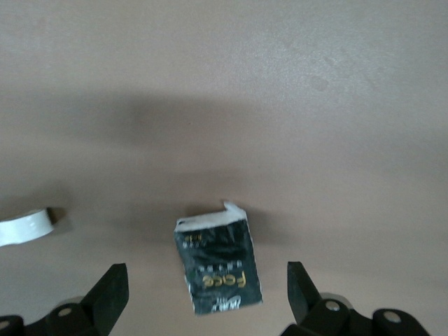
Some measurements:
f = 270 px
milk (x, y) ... no milk visible
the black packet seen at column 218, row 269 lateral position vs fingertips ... 6 mm to the right
